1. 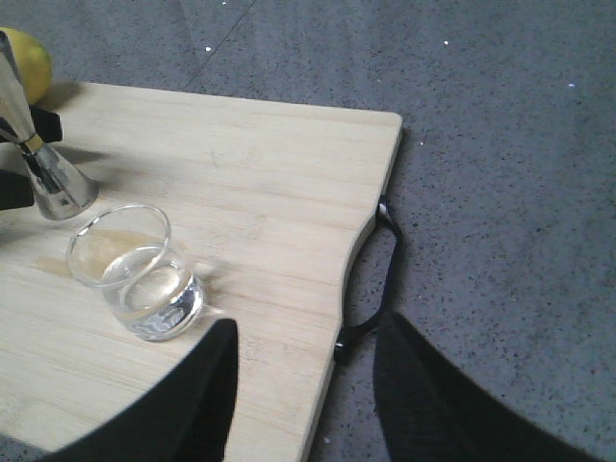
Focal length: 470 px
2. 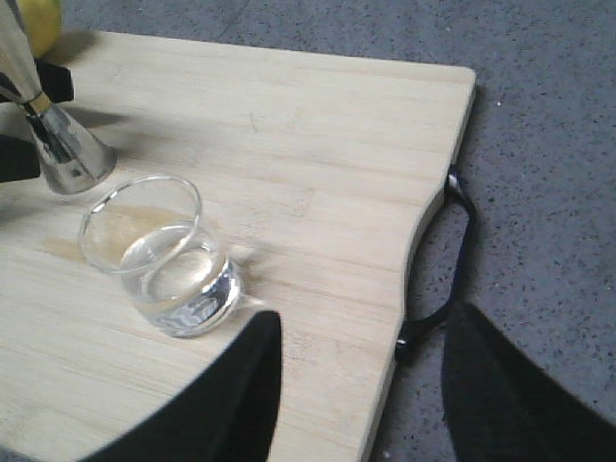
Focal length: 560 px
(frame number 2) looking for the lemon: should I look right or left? left
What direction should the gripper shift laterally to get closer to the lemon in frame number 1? left
